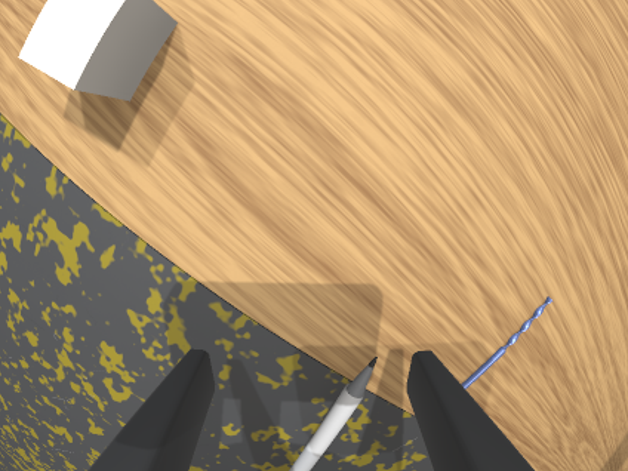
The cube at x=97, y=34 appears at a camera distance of 5.6 centimeters.
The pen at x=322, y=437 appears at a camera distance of 11.3 centimeters.
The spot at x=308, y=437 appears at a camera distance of 12.3 centimeters.
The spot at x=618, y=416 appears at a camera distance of 13.9 centimeters.
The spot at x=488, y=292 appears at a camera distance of 10.7 centimeters.
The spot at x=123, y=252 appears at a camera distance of 10.0 centimeters.
